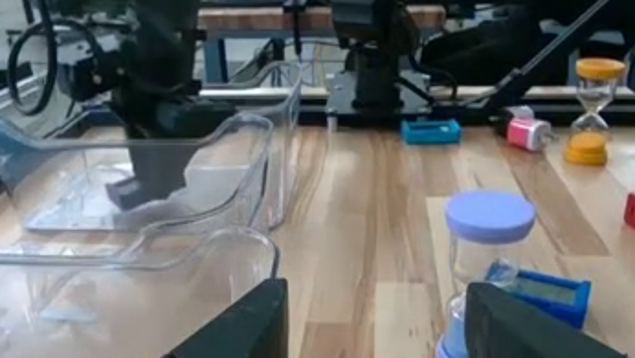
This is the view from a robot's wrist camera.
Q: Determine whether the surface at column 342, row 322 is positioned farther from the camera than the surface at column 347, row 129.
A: Nope.
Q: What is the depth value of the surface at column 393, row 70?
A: Approx. 71.4 cm.
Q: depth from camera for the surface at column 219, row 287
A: Approx. 36.4 cm.
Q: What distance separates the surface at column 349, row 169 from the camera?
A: Approx. 52.3 cm.
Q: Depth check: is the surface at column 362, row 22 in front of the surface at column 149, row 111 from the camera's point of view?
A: Nope.
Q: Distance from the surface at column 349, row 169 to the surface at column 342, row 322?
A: Approx. 21.0 cm.
